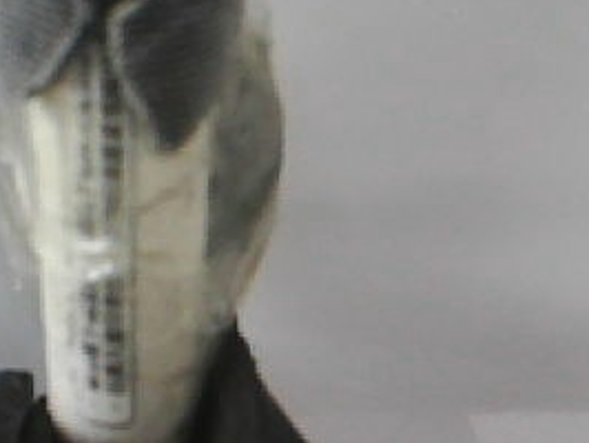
The depth of point (193, 202) is 9.6 cm.
The depth of point (548, 67) is 12.1 cm.
The depth of point (355, 421) is 13.9 cm.
The depth of point (158, 220) is 9.4 cm.
